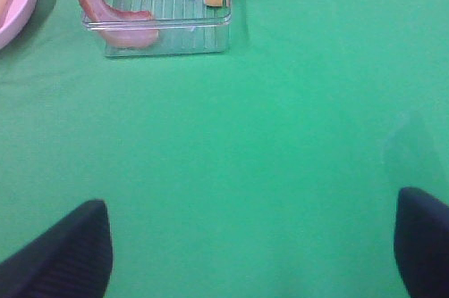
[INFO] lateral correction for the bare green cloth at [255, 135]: right
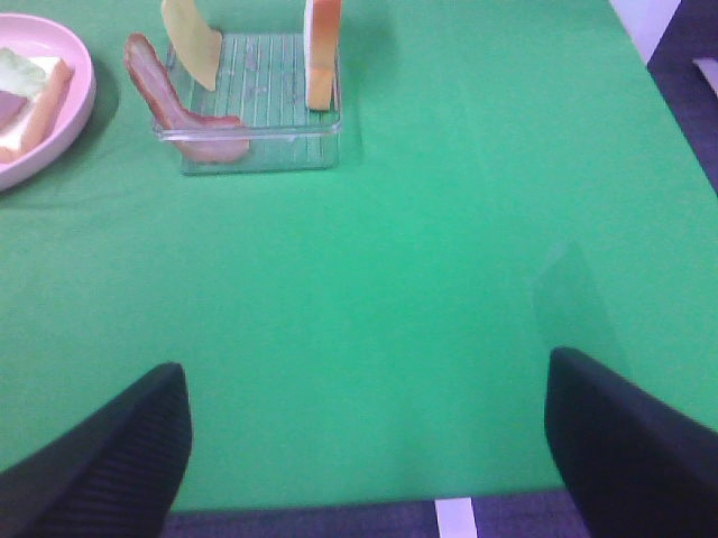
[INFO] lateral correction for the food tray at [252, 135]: left
